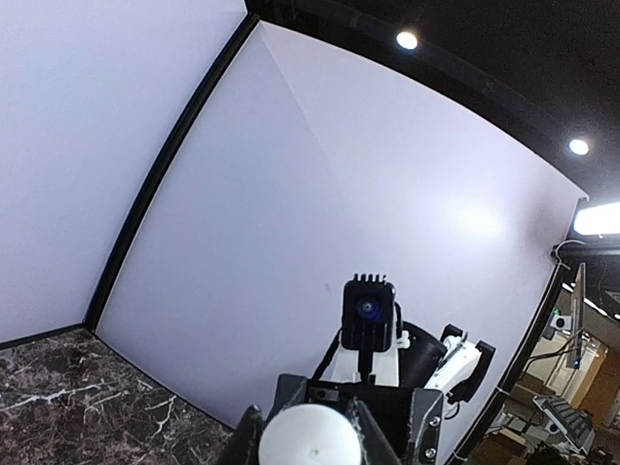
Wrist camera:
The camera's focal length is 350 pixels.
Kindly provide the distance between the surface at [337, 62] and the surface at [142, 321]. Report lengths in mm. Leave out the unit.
830
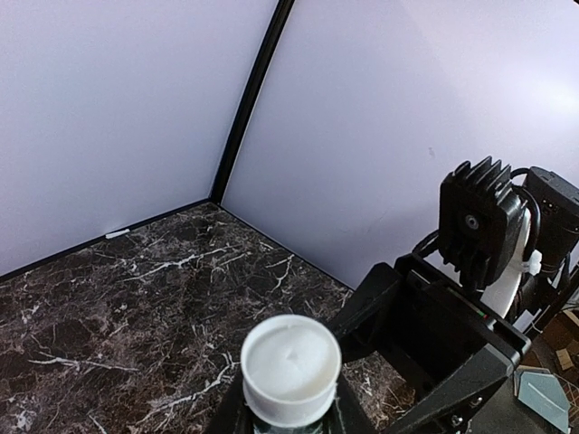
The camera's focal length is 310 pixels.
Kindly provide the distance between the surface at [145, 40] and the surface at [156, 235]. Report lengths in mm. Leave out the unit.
422
